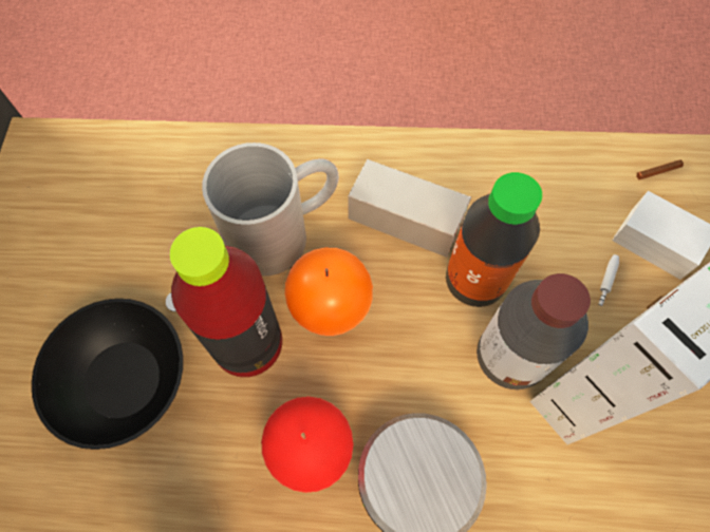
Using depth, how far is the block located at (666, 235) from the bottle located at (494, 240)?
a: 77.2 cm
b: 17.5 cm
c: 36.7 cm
b
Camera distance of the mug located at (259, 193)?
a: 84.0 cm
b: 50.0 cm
b
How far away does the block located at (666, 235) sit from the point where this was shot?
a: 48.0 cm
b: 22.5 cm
a
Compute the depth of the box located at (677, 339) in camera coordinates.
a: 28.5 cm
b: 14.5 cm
a
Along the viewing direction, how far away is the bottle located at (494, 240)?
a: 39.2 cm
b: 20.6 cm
a
